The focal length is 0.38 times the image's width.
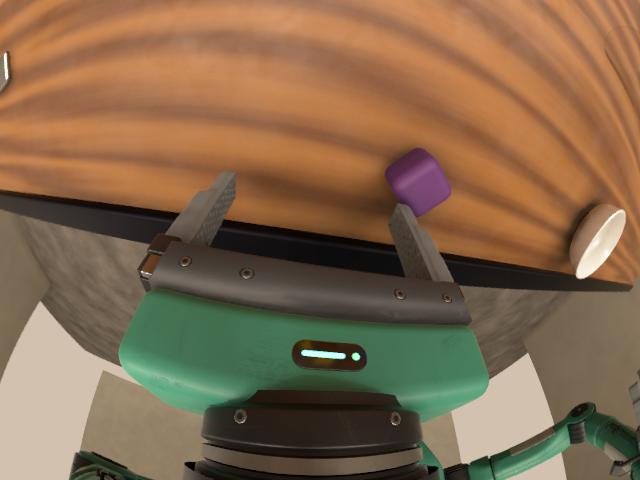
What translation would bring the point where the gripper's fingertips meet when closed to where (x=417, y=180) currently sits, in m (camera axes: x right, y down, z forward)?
(0.068, -0.013, -0.010)

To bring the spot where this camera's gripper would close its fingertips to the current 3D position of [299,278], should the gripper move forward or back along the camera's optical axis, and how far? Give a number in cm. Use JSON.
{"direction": "back", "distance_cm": 8.8}

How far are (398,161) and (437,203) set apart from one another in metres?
0.043

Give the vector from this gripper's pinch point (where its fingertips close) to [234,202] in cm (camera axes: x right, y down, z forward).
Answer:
(-7.1, -0.5, 3.6)

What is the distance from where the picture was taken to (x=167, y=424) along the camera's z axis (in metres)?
3.474

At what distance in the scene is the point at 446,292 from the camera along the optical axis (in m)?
0.083

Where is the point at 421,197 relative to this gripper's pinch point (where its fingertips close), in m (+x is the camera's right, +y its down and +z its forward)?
(0.074, -0.002, -0.002)

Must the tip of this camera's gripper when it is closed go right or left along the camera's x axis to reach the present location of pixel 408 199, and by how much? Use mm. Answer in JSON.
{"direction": "right", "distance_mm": 64}

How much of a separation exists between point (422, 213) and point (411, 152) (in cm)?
4.6

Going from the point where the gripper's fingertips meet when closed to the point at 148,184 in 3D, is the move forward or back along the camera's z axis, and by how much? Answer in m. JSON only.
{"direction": "forward", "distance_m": 0.019}

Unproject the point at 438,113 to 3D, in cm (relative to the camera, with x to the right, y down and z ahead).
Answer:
(8.9, -9.5, 15.2)

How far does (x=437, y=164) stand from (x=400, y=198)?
36 millimetres

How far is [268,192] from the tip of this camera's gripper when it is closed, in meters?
0.052

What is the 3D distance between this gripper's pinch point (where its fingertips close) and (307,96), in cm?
7.3

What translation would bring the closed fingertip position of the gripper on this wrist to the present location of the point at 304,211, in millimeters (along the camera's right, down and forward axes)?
(-11, 3, 44)

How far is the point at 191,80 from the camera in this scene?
0.132m

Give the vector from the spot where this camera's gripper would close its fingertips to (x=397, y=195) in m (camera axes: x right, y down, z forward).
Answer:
(0.057, -0.004, 0.001)

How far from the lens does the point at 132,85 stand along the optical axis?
0.125 m

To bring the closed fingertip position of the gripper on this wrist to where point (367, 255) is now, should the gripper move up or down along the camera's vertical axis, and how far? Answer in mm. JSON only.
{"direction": "down", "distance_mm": 42}

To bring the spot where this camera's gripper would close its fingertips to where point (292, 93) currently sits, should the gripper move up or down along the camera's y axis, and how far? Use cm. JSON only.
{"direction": "up", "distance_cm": 7.3}
